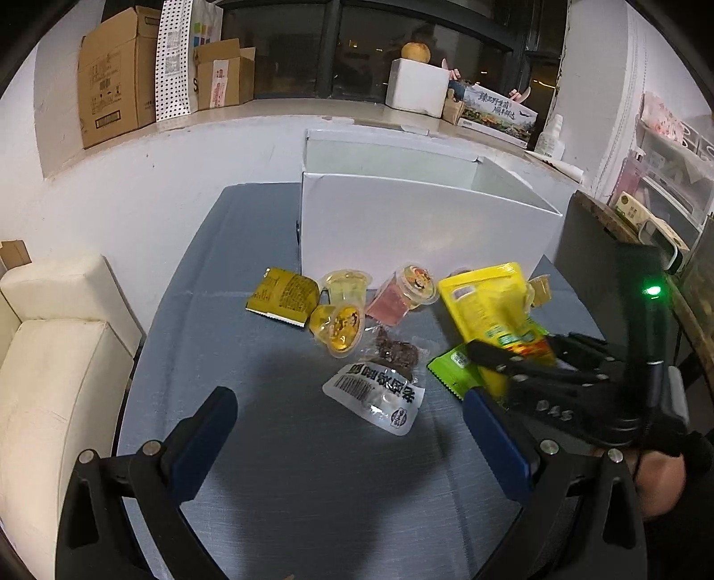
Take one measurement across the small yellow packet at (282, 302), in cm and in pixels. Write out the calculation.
Physical span ≈ 4.3 cm
Edges: (277, 319), (292, 272)
Span in the image = √((292 - 277)² + (319 - 272)²) = 49 px
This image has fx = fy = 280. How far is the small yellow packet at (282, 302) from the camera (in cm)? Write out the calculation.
Depth = focal length · physical span / span in the image = 280 · 4.3 / 49 = 24.6 cm
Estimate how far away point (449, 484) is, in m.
0.156
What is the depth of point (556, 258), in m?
0.679
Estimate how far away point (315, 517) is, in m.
0.135
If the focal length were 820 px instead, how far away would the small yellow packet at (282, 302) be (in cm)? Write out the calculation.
Depth = focal length · physical span / span in the image = 820 · 4.3 / 49 = 72.0 cm
